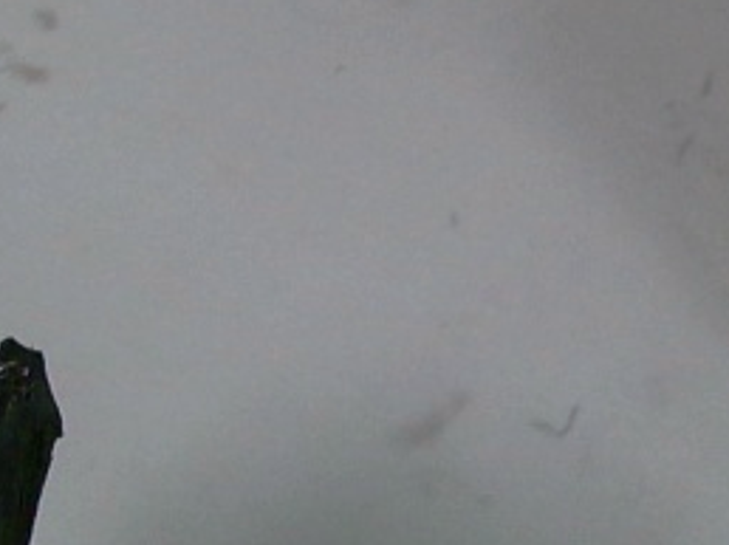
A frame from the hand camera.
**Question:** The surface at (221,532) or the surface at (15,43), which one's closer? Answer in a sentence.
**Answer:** Of the two, the surface at (15,43) and the surface at (221,532), the one nearest the camera is the surface at (221,532).

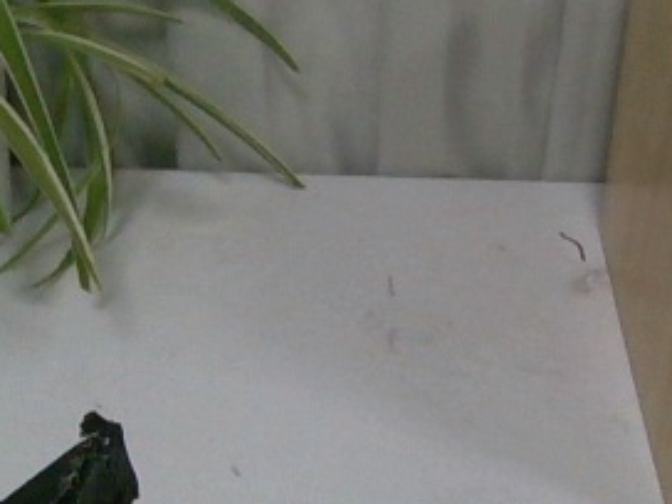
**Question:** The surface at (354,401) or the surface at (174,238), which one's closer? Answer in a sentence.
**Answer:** Of the two, the surface at (174,238) and the surface at (354,401), the one nearest the camera is the surface at (354,401).

